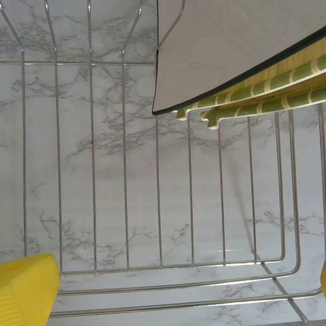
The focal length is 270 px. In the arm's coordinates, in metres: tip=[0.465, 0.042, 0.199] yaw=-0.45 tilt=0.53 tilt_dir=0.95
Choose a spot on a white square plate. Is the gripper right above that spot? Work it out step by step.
White square plate: at (242, 47)
Spot straight below the gripper: (173, 216)
Error right in the image ≈ 0.036 m
Error up in the image ≈ 0.112 m
Image right, in the arm's axes = (cos(yaw), sin(yaw)) = (cos(-0.45), sin(-0.45)) = (0.900, -0.435)
Image up, in the arm's axes = (-sin(yaw), cos(yaw)) = (0.435, 0.900)
Move = error right * image right + error up * image up = 0.036 * (0.900, -0.435) + 0.112 * (0.435, 0.900) = (0.081, 0.085) m
Target = tip + move = (0.465, 0.042) + (0.081, 0.085) = (0.546, 0.127) m
Distance to move = sqrt(0.081^2 + 0.085^2) = 0.117 m
Lined up (within 0.02 m)? 0.117 >= 0.02, so no
